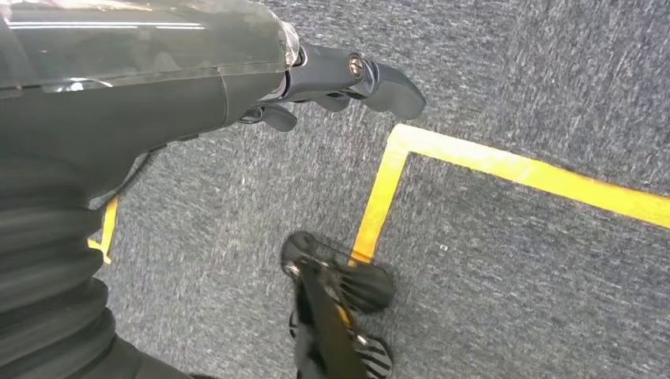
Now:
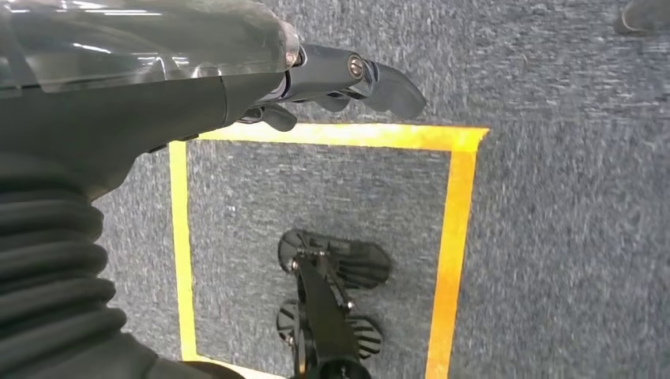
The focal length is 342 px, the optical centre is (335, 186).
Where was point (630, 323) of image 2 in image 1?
out of view
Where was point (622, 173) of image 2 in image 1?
out of view
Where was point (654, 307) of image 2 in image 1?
out of view
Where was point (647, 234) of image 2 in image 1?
out of view
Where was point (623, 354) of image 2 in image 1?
out of view
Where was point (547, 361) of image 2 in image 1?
out of view
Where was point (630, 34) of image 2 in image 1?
out of view
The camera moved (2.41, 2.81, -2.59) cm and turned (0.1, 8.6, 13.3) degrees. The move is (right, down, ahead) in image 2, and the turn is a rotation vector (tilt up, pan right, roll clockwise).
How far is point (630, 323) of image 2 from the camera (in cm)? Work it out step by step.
Match in image 1: out of view, so can't triangulate
Depth ≈ 34.2 cm
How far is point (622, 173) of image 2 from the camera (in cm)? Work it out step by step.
Match in image 1: out of view, so can't triangulate
Depth ≈ 33.0 cm
